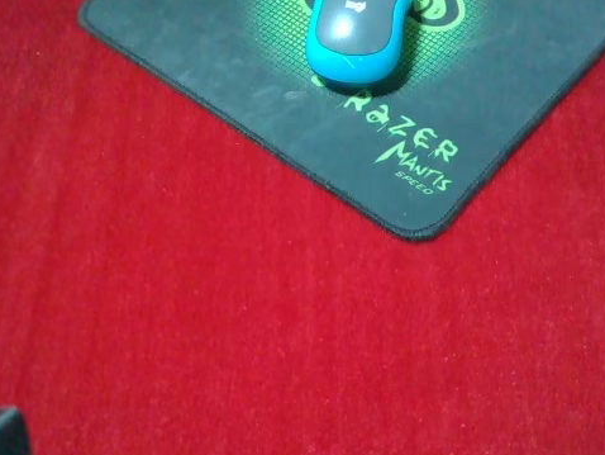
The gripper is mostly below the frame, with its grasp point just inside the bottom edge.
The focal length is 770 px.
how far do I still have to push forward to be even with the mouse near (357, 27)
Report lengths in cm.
roughly 34.1 cm
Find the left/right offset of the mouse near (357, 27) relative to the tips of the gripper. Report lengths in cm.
right 1.7 cm
